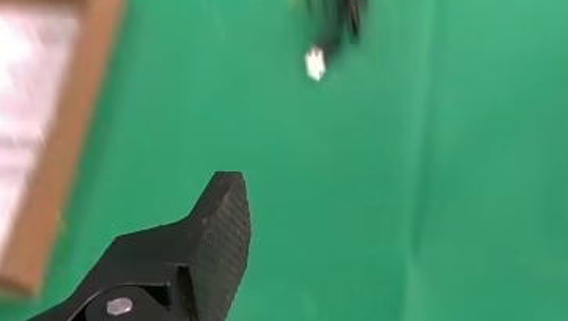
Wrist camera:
- viewer distance to the spot at pixel (409, 216) (cm): 43.7
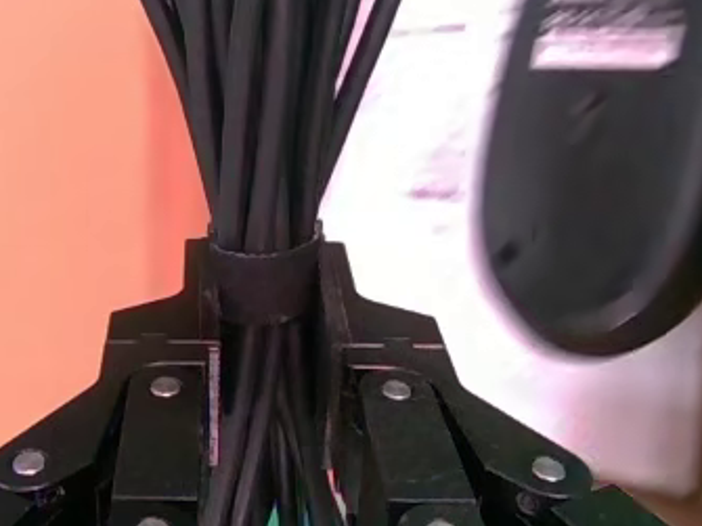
- viewer distance to the mouse at (615, 130) (cm): 22.1
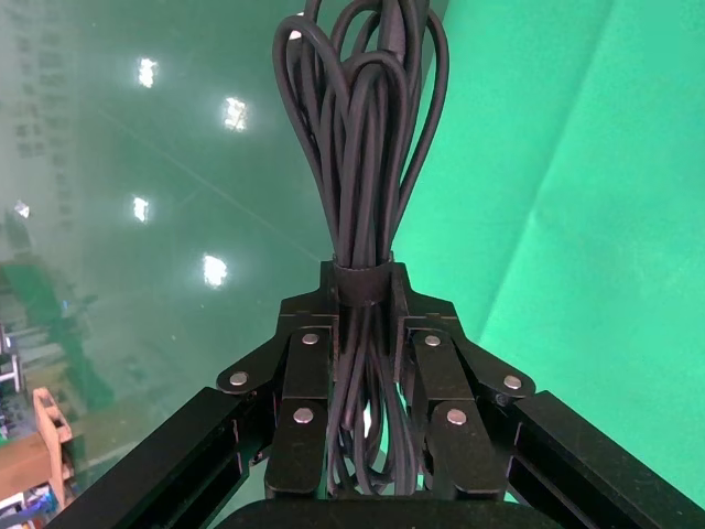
- viewer distance to the spot at pixel (231, 121) (cm): 53.3
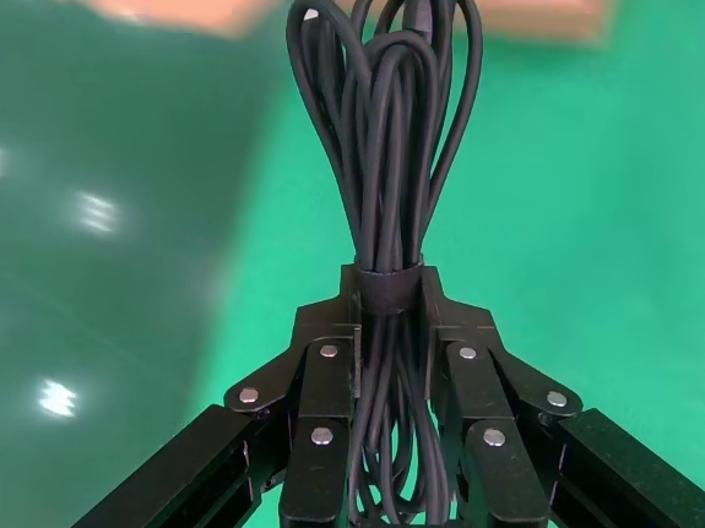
- viewer distance to the spot at pixel (43, 30) (cm): 48.6
